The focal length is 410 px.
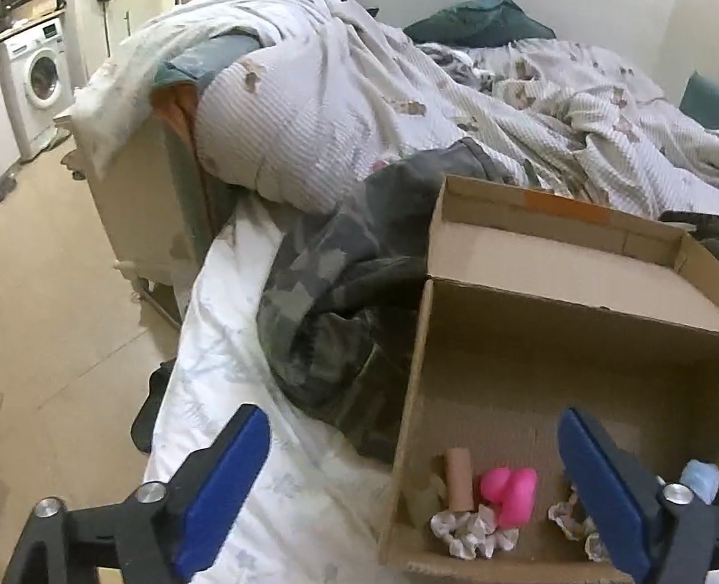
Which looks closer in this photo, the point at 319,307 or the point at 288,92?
the point at 319,307

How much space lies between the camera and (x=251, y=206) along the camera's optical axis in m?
0.55

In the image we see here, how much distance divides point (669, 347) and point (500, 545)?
208mm

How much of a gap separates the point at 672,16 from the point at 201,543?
2.16m

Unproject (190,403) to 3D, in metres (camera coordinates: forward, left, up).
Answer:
(0.349, 0.160, -0.102)

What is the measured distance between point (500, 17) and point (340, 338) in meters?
1.36

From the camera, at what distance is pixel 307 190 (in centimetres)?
46.4

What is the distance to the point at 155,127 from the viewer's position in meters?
0.61

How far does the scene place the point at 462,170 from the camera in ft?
1.42

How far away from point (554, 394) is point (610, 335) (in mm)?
79

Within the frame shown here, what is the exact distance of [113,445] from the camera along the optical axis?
0.78 metres

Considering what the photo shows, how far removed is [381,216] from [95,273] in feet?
3.86

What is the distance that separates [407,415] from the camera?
0.735 feet

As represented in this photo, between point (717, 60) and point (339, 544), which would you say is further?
point (717, 60)

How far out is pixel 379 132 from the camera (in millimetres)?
506

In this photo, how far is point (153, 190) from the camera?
0.72 meters

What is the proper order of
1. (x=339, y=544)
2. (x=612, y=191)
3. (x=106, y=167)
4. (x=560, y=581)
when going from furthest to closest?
(x=106, y=167)
(x=612, y=191)
(x=339, y=544)
(x=560, y=581)

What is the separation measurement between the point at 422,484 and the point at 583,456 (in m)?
0.23

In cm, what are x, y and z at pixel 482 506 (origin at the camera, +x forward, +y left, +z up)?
(26.4, -8.7, -16.0)

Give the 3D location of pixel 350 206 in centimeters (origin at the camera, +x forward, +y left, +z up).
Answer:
(39.9, 1.0, 8.4)

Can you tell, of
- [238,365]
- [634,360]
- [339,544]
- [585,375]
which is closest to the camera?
[339,544]

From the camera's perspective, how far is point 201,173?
0.49 m

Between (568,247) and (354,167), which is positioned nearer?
(568,247)
